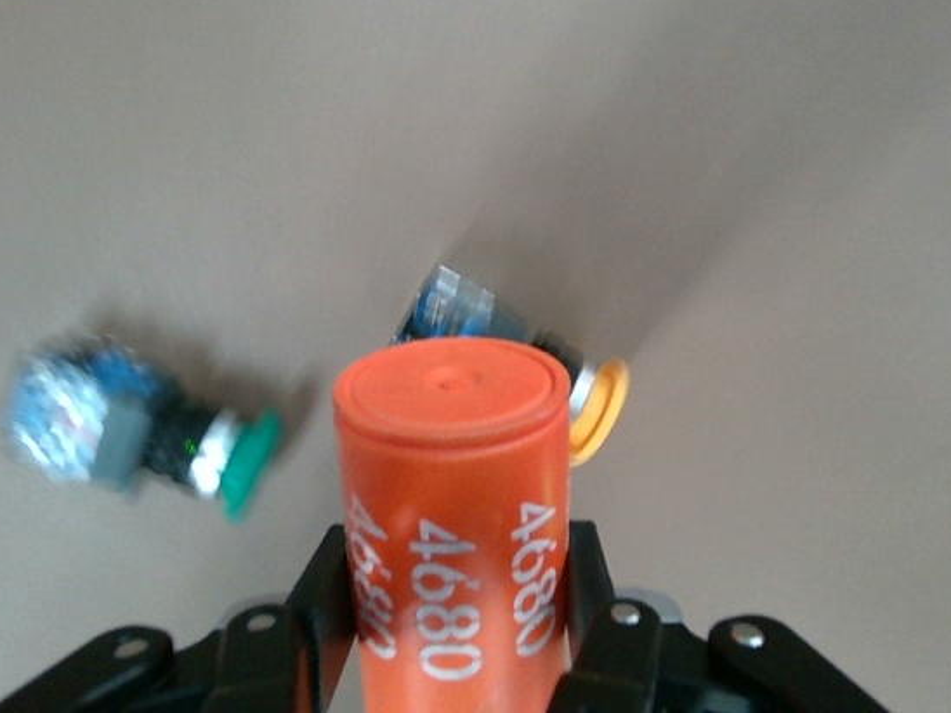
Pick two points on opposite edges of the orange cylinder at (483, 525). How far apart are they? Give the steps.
Real size ≈ 4.1 cm
Endpoints: (346, 525), (566, 525)
Size in the image = 566 − 346 = 220 px
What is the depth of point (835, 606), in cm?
30.4
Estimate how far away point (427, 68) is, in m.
0.224
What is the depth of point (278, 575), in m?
0.265
